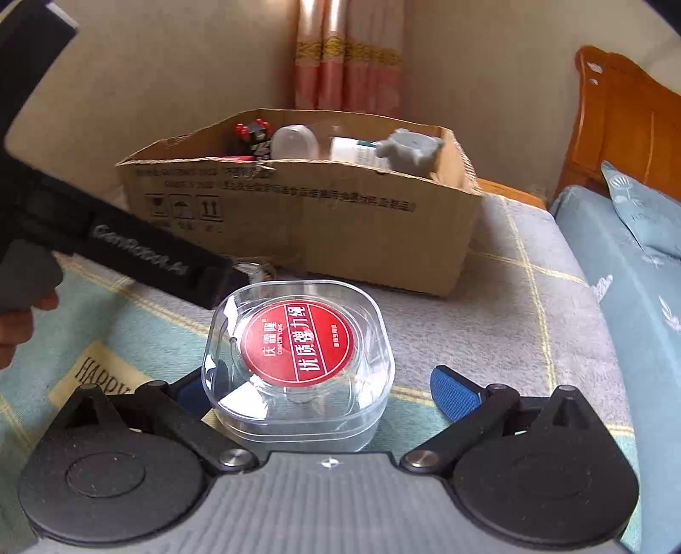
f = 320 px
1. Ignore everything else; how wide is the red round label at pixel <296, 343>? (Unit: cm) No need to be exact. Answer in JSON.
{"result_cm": 4}
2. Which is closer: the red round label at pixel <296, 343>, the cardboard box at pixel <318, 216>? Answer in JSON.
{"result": "red round label"}
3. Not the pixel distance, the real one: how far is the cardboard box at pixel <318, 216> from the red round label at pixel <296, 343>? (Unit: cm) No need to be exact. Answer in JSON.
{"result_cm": 9}
